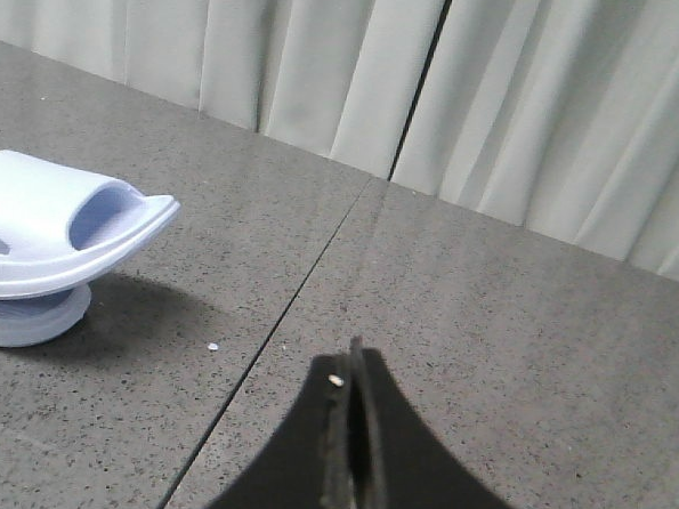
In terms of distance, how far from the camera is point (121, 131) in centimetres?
67.7

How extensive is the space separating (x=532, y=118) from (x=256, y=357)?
0.47 m

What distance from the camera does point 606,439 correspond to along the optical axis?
43.4 centimetres

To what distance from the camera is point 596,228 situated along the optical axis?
733 millimetres

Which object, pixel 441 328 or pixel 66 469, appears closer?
pixel 66 469

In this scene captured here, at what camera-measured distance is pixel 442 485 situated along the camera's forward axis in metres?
0.07

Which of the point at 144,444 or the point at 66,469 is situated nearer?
the point at 66,469

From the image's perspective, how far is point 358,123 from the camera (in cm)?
75.9

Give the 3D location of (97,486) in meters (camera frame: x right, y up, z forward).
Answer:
(-0.125, -0.120, 0.295)

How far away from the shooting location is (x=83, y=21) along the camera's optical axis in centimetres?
79.4

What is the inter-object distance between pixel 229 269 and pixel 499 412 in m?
0.25

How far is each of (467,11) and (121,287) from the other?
495mm

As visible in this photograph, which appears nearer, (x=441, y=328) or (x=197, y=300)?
(x=197, y=300)

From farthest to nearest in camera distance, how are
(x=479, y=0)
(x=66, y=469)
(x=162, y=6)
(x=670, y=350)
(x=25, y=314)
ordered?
1. (x=162, y=6)
2. (x=479, y=0)
3. (x=670, y=350)
4. (x=25, y=314)
5. (x=66, y=469)

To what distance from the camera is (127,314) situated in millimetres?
410

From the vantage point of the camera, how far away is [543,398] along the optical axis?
0.46m

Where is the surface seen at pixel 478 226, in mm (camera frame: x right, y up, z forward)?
(179, 36, 723)

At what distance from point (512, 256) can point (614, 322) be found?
13.1 centimetres

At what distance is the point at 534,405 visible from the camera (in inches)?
17.52

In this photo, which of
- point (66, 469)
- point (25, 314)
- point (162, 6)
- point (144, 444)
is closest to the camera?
point (66, 469)

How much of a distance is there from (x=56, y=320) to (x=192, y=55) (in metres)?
0.52

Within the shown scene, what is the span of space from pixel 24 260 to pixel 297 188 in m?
0.39

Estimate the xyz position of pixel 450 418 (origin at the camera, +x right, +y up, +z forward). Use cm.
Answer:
(8.0, -11.8, 40.8)
